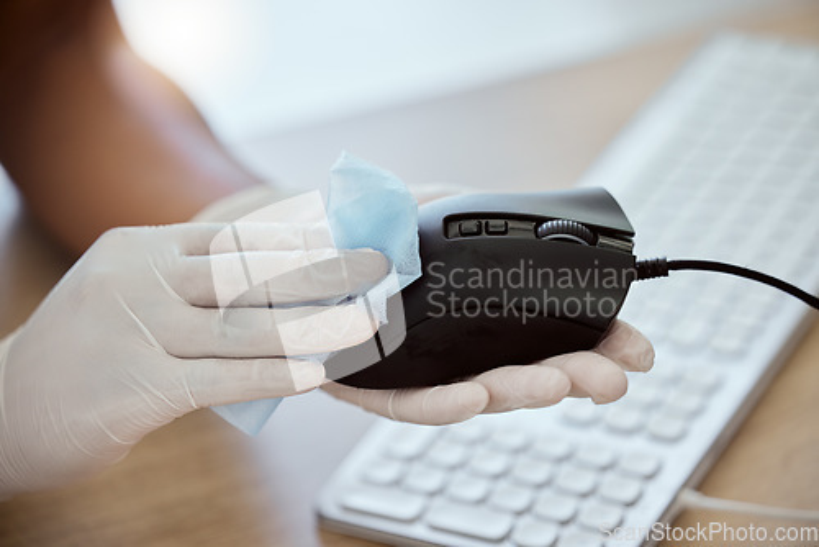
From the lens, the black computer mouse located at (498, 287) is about 490 mm away.
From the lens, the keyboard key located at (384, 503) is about 522 mm away.
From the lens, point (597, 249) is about 494 mm away.
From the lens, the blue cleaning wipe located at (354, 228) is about 500 mm away.
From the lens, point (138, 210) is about 698 mm away.
